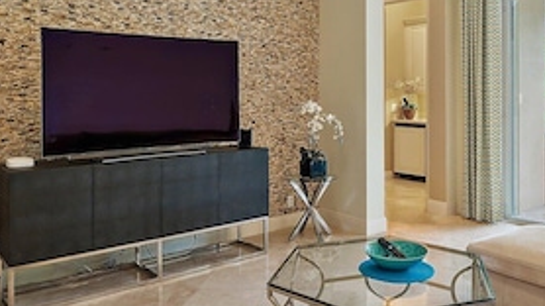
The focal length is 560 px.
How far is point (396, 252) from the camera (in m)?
2.46
